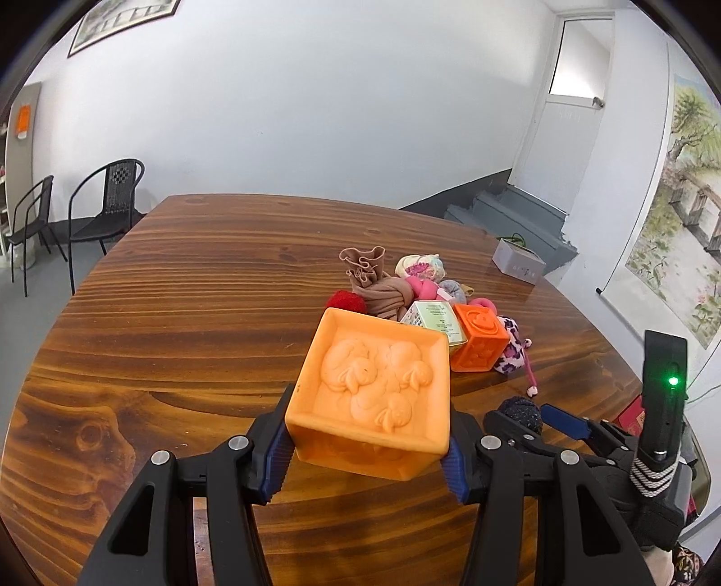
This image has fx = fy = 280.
For this image, determine the depth of pixel [192, 338]. Tell me briefly.
=> Pixel [192, 338] sits about 23 cm away.
For this image, determine the depth of pixel [390, 498]. Tell me briefly.
=> Pixel [390, 498] sits about 16 cm away.
For this image, determine the depth of pixel [452, 523]. Tell me briefly.
=> Pixel [452, 523] sits about 15 cm away.
For this image, determine the depth of pixel [457, 308]. Tell me briefly.
=> Pixel [457, 308] sits about 28 cm away.
For this image, determine the depth of pixel [502, 294]. Tell me briefly.
=> Pixel [502, 294] sits about 47 cm away.
For this image, determine the depth of pixel [342, 232]. Tell me briefly.
=> Pixel [342, 232] sits about 51 cm away.
